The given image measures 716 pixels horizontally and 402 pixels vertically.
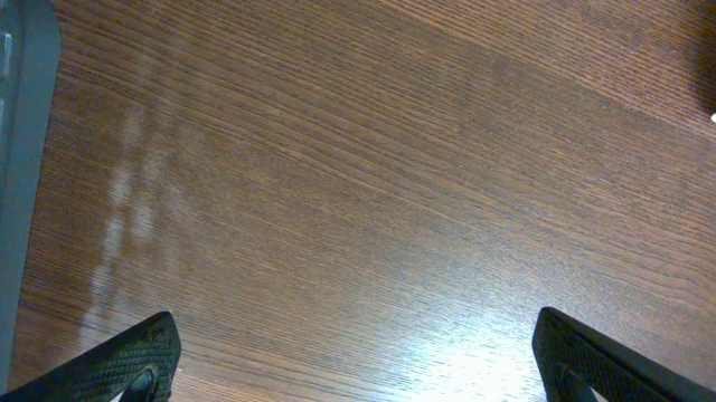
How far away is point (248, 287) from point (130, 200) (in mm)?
96

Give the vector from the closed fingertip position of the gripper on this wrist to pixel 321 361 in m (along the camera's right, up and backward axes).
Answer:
(-0.026, -0.082, -0.168)

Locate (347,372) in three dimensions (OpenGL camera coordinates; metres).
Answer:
(-0.008, -0.125, -0.266)

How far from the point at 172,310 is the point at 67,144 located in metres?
0.128

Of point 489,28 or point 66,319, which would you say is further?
point 66,319

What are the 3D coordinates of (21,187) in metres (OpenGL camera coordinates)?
(-0.201, 0.009, -0.215)

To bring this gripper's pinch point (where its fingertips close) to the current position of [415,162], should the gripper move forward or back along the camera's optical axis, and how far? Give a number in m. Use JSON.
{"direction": "forward", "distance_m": 0.136}

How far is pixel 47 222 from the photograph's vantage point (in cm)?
23.8

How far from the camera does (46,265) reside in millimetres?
245

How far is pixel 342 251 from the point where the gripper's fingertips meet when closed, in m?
0.149

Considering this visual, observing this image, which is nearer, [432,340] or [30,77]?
[30,77]

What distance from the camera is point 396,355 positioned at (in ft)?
0.862

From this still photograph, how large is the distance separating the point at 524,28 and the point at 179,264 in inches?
10.44

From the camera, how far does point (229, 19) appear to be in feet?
0.692

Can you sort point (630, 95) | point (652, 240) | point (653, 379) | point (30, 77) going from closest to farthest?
point (653, 379) → point (30, 77) → point (630, 95) → point (652, 240)

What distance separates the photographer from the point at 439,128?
22.6cm

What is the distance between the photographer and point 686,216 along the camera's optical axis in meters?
0.241

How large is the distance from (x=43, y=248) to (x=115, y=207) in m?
0.061

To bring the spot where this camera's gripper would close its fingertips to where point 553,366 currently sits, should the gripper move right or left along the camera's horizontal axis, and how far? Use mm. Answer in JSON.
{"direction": "right", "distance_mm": 47}

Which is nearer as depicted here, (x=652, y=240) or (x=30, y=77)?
(x=30, y=77)

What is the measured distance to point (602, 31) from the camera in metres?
0.214

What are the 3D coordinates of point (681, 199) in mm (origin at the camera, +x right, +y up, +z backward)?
(214, 2, -238)

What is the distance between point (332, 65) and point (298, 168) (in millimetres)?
66

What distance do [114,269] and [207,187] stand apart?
3.54 inches

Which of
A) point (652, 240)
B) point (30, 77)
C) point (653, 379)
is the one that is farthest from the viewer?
point (652, 240)

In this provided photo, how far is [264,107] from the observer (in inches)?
8.76

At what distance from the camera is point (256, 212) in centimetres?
23.7
